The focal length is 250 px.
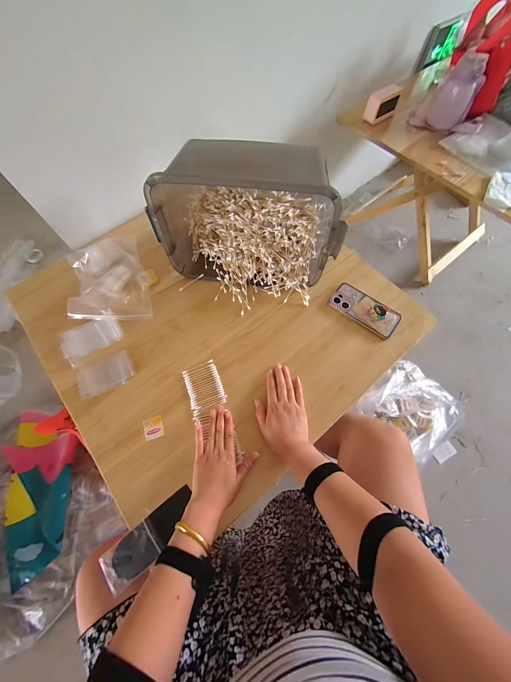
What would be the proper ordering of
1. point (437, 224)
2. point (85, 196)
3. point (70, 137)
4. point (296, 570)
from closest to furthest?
point (296, 570) → point (70, 137) → point (85, 196) → point (437, 224)

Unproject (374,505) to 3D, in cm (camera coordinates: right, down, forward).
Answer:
(15.6, 21.6, 32.6)

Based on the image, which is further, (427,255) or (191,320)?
(427,255)

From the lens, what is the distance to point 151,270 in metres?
0.64

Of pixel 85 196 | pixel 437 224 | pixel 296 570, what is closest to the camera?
pixel 296 570

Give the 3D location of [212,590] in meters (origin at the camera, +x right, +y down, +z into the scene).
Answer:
(-0.082, 0.476, 0.474)

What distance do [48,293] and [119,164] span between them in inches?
15.22

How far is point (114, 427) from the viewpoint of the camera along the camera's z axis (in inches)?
20.28

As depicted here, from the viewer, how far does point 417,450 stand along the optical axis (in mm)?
883

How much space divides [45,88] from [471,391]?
1680mm

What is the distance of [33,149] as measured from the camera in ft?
1.74

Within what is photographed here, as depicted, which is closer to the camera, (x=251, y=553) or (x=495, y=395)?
(x=251, y=553)

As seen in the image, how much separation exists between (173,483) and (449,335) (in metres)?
1.43

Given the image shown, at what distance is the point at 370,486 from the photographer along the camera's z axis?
455 millimetres

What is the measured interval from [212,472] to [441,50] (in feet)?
6.15

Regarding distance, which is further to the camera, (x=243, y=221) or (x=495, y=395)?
(x=495, y=395)

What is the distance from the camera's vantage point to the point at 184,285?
0.64 metres

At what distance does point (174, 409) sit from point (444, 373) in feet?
4.20

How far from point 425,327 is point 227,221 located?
537mm

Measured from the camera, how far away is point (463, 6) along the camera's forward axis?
1103mm

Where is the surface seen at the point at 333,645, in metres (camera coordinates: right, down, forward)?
(0.106, 0.409, 0.334)

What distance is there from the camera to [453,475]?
952 mm

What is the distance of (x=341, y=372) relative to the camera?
552mm
